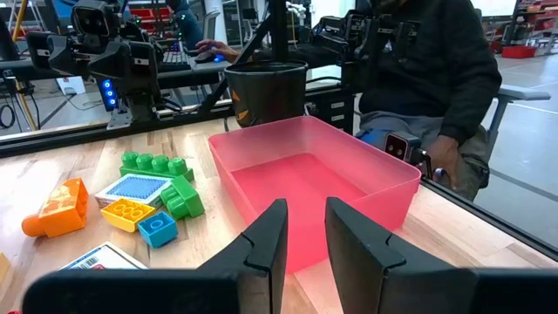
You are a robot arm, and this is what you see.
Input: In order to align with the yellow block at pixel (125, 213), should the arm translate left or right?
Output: left
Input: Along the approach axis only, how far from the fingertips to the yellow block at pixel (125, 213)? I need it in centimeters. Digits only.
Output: 20.6
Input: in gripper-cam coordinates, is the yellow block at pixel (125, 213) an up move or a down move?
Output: down
